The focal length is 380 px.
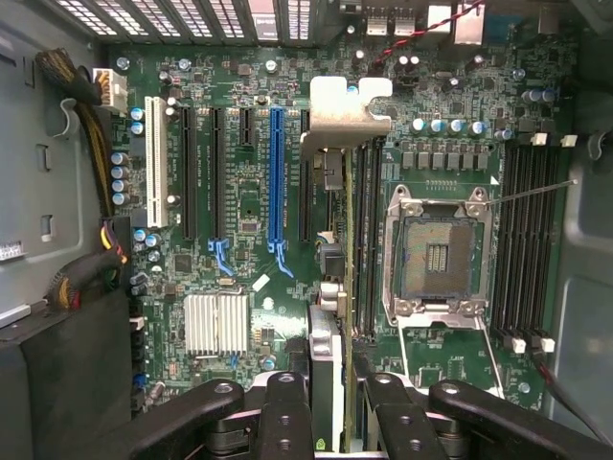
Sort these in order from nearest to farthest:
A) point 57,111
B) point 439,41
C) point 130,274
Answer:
point 57,111 → point 439,41 → point 130,274

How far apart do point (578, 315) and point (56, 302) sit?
0.329m

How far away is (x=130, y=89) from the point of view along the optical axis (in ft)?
0.840

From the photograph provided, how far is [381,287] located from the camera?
27.4 centimetres

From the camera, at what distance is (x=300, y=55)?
25.6 cm

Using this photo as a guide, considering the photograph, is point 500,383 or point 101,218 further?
point 500,383

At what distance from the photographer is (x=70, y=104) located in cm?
21.5

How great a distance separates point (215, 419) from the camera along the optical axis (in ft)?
0.304

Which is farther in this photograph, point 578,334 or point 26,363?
point 578,334

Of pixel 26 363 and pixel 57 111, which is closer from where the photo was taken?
pixel 26 363

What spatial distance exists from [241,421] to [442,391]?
5.4cm

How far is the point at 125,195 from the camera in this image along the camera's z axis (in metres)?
0.261

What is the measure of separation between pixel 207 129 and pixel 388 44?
5.36 inches

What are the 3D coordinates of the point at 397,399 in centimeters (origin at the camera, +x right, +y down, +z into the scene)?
(2.5, 4.4, 10.1)

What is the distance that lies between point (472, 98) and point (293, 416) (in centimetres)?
25.1

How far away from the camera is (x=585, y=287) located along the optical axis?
0.829ft

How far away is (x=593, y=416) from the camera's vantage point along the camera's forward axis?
0.246 metres

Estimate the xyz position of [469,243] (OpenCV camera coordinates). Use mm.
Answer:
(119, 7, 271)

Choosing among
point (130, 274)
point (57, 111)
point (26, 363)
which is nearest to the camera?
point (26, 363)

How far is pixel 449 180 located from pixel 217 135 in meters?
0.165

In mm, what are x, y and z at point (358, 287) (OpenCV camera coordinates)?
(38, 38, 273)

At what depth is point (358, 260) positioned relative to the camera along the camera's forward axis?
270mm

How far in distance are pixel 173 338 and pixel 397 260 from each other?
17.3 centimetres
